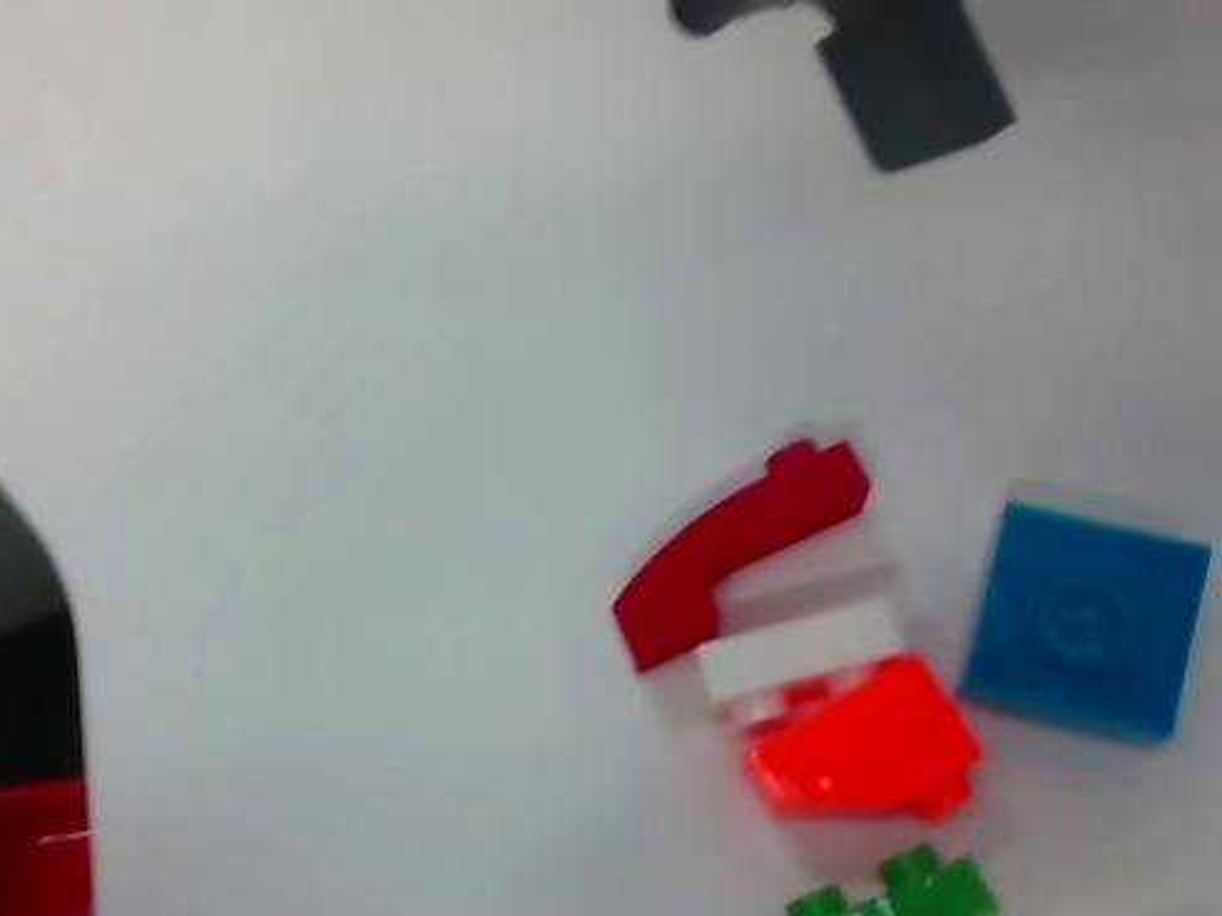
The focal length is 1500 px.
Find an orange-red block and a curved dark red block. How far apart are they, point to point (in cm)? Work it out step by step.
Orange-red block: at (892, 747), depth ≈ 23.6 cm
Curved dark red block: at (810, 486), depth ≈ 24.9 cm
Offset in the image plane ≈ 4.3 cm
Depth offset = 24.9 - 23.6 = 1.3 cm
Distance = √(offset in the image plane² + depth offset²) = √(4.3² + 1.3²) = 4.5 cm
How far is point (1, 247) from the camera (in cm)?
30.1
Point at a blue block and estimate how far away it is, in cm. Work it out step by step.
Location: (1091, 603)
Edge pixels: (1065, 719), (1111, 523)
Size in pixels = √((1111 - 1065)² + (719 - 523)²) = 201 px
True size ≈ 3.3 cm
Distance from the camera = focal length · true size / size in pixels = 1500 · 3.3 / 201 = 24.6 cm
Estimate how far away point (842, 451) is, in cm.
24.9
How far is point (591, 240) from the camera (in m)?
0.281
